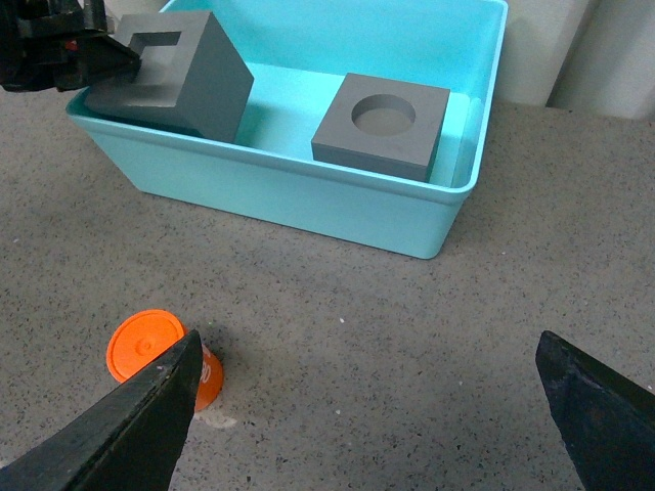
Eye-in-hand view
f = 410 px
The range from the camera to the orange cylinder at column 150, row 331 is 23.7cm.
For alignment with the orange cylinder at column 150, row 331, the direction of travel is left.
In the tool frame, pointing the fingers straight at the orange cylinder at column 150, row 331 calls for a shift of 11.2cm left and 9.0cm down.
